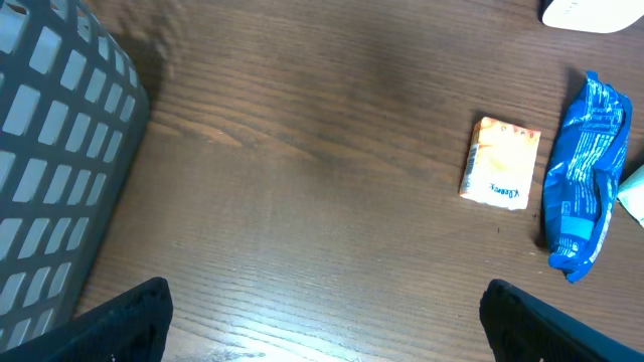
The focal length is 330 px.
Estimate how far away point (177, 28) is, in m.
0.34
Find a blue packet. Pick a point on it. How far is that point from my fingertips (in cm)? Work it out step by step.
Where the fingertips would meet: pixel (321, 297), depth: about 9.5 cm
Blue packet: pixel (589, 152), depth: about 30.0 cm
Forward = object depth - fingertip depth = 30.0 - 9.5 = 20.5 cm
Right of the fingertips: about 24.6 cm
Down from the fingertips: about -6.1 cm
Distance = sqrt(forward^2 + right^2 + down^2) = sqrt(20.5^2 + 24.6^2 + (-6.1)^2) = 32.6 cm
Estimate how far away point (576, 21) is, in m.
0.33
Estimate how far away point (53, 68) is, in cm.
18.8
